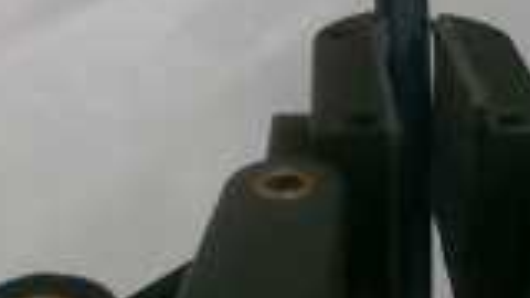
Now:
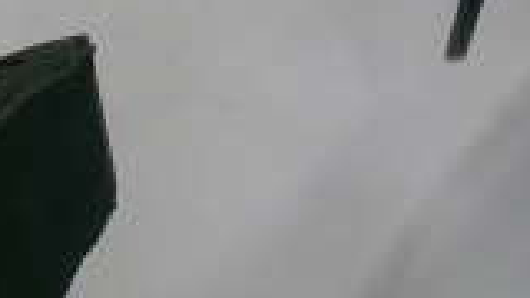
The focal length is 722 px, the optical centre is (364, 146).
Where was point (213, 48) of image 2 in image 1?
[88, 256]
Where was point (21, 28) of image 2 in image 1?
out of view
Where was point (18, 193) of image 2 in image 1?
on the gripper
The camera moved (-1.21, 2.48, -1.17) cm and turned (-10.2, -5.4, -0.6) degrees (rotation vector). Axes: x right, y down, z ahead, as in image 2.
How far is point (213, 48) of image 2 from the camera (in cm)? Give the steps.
Match in image 1: (88, 256)
Lens distortion: small
Corrected for the turn = (88, 256) rotated by (10.2, 5.4, 0.6) degrees = (166, 123)
Parallax in y = 123 - 48 = 75 px
Pixels from centre = 123 - 146 = -23 px
Depth = (focal length * move down - pixels from centre * move ahead) / parallax = (722 * 2.48 - (-23) * (-1.17)) / 75 = (1790.56 - 26.91) / 75 = 1763.65 / 75 = 23.5 cm
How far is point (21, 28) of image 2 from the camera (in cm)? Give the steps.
Match in image 1: out of view, so can't triangulate
Depth by eye ≈ 22.3 cm
